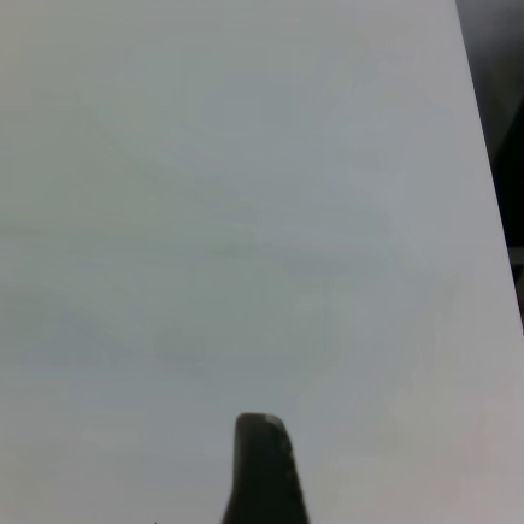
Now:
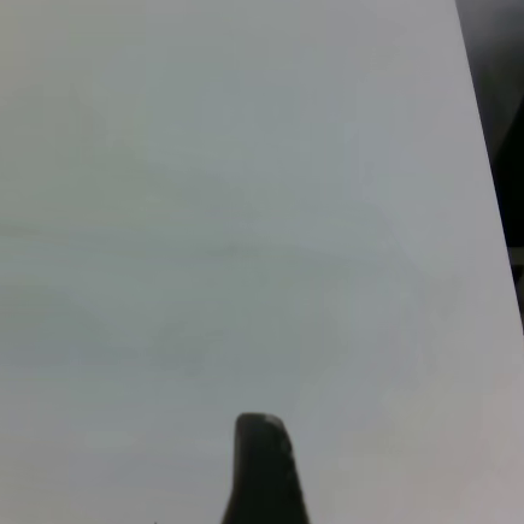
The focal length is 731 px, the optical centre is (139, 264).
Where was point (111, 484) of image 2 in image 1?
[110, 485]
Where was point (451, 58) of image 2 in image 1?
[451, 59]
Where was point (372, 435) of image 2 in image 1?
[371, 436]
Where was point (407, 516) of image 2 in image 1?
[406, 516]
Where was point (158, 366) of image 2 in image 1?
[157, 367]
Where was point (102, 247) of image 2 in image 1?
[102, 247]
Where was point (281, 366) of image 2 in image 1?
[280, 367]
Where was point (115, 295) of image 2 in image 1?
[114, 296]
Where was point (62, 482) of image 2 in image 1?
[61, 482]
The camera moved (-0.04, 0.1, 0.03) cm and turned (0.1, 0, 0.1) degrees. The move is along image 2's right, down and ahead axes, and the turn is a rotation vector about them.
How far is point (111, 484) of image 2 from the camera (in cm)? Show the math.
In image 1: (110, 485)
Lens distortion: small
With the camera's turn undone = (110, 485) rotated by (-0.1, 0, -0.1) degrees = (110, 486)
Disparity in y = 486 - 484 = 2 px, too small to triangulate
Depth ≈ 44.3 cm
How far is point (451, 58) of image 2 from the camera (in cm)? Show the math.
In image 1: (451, 59)
Lens distortion: small
With the camera's turn undone = (451, 59) rotated by (-0.1, 0, -0.1) degrees = (450, 60)
Disparity in y = 60 - 58 = 2 px, too small to triangulate
Depth ≈ 62.3 cm
